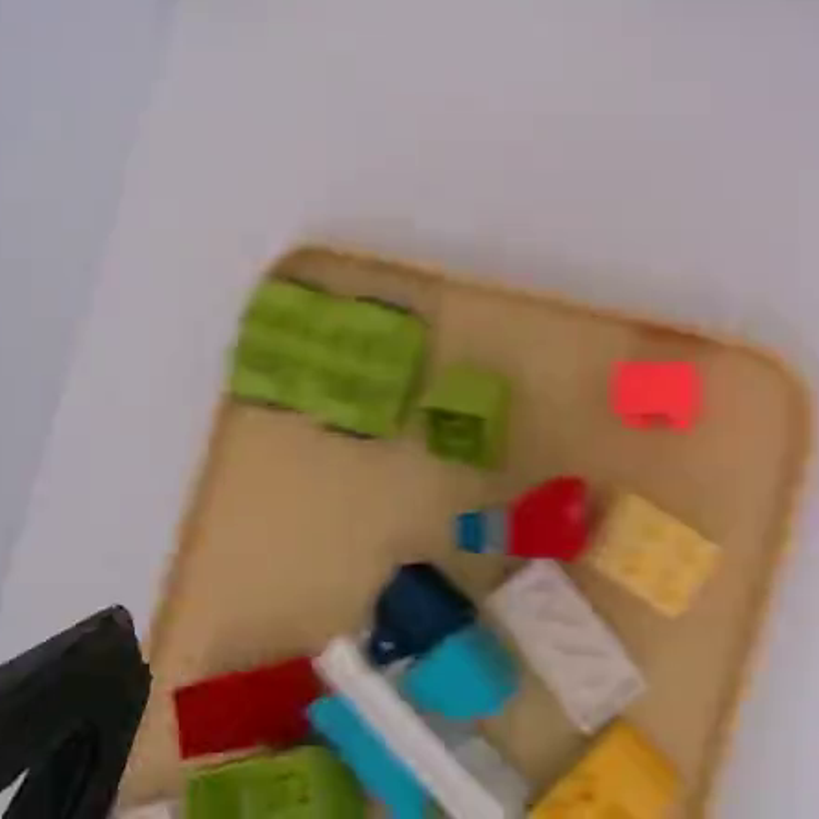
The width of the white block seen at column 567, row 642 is 4 cm.
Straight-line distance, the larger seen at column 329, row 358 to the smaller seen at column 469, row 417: 7 cm.
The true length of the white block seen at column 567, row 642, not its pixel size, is 7 cm.
